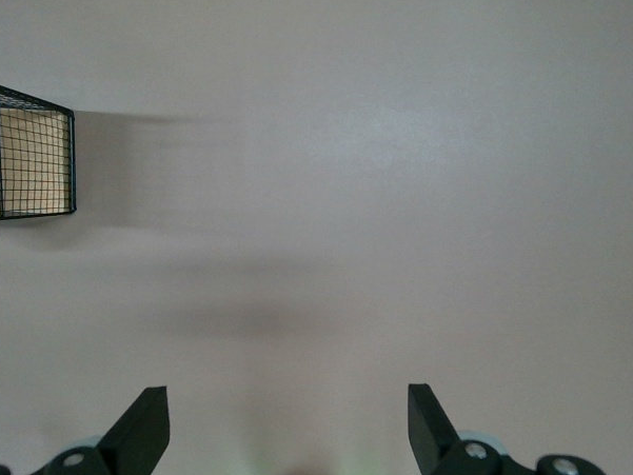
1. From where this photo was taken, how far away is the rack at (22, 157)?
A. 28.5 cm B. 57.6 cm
B
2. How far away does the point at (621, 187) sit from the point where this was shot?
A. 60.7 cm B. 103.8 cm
A
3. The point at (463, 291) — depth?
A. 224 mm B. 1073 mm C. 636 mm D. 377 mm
C
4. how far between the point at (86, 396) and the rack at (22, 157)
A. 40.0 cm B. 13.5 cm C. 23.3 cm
A
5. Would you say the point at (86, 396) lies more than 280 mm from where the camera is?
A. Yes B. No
A
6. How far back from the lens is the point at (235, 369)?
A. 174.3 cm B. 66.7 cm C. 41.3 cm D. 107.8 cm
B
